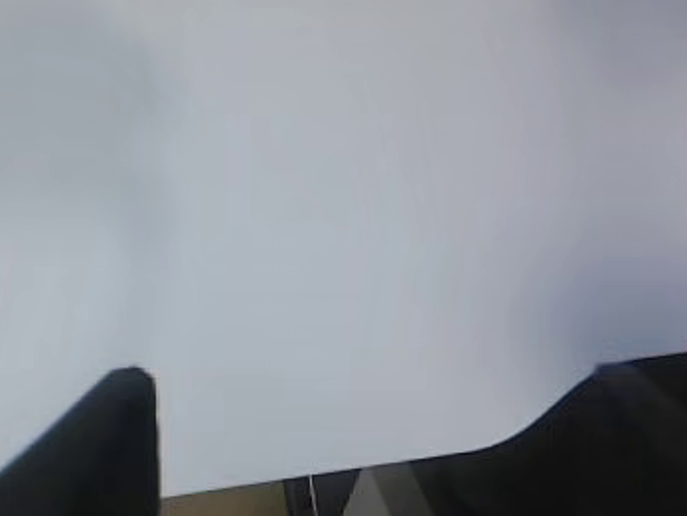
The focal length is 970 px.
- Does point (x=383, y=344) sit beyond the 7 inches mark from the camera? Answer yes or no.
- Yes
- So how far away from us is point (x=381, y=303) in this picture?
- Approximately 13.9 inches
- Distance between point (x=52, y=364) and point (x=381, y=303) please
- Approximately 4.6 inches
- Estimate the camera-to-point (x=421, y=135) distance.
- Approximately 13.7 inches
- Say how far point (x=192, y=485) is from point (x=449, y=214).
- Approximately 5.2 inches
